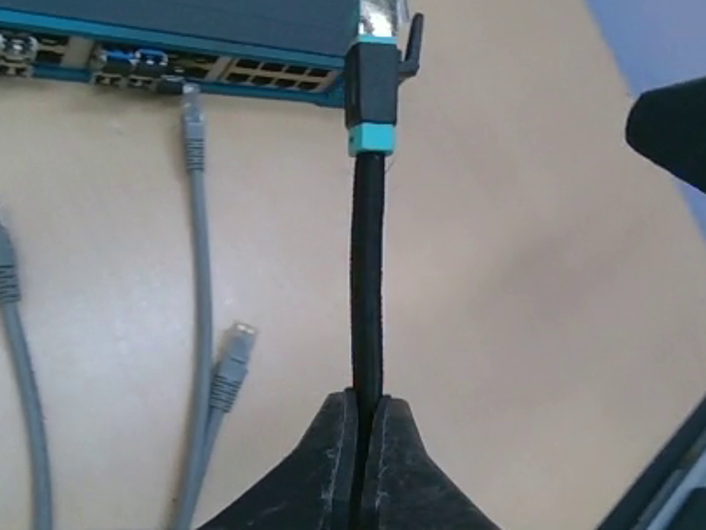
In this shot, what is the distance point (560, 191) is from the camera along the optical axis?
1.710 ft

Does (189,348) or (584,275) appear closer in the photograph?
(189,348)

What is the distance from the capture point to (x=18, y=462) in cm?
27.1

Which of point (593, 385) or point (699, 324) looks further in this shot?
point (699, 324)

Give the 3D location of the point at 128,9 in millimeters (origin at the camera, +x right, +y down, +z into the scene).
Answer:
(-97, -110, 315)

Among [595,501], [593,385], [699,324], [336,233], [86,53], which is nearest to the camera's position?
[86,53]

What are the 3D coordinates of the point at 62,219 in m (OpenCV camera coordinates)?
(-0.128, -0.019, 0.313)

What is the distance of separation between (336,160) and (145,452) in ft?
0.653

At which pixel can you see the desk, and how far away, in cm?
[532,254], 47.9 cm

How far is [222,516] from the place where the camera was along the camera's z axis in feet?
0.268

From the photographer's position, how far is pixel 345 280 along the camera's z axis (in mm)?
385

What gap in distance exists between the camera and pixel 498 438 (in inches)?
16.05

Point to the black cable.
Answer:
(366, 289)

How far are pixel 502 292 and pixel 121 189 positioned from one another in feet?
0.802

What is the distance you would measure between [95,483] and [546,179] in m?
0.378

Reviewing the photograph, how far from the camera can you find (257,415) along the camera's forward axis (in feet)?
1.084

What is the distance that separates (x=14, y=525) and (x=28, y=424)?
1.55 inches

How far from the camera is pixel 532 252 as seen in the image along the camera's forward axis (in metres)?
0.480

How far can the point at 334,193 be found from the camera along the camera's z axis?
40.1cm
